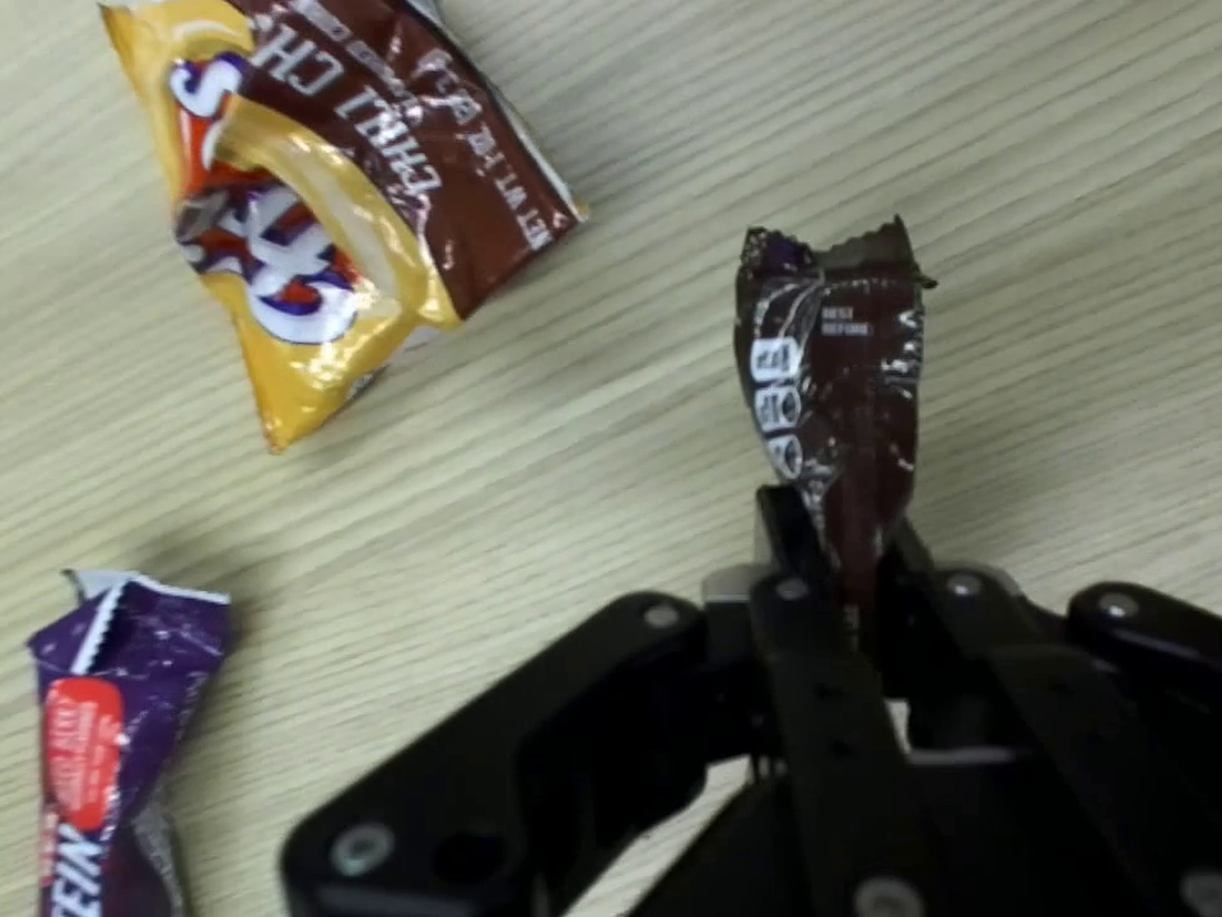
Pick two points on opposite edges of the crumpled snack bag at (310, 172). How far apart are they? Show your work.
Actual size ≈ 8.4 cm
Opposite edges: (173, 235), (494, 89)
Size in the image = √((494 − 173)² + (235 − 89)²) = 353 px
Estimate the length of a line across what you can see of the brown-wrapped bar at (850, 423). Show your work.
Actual size ≈ 2.4 cm
Opposite edges: (754, 423), (918, 423)
Size in the image = 918 − 754 = 164 px
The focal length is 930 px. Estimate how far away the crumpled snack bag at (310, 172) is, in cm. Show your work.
Depth = focal length × actual size / size in the image = 930 × 8.4 / 353 = 22.1 cm
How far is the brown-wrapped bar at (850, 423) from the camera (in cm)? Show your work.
Depth = focal length × actual size / size in the image = 930 × 2.4 / 164 = 13.6 cm
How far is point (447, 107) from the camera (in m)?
0.204
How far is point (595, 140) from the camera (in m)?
0.240
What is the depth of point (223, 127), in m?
0.207
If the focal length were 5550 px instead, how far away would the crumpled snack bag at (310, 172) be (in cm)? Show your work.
Depth = focal length × actual size / size in the image = 5550 × 8.4 / 353 = 132.1 cm
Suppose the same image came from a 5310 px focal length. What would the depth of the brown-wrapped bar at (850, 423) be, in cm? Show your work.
Depth = focal length × actual size / size in the image = 5310 × 2.4 / 164 = 77.7 cm
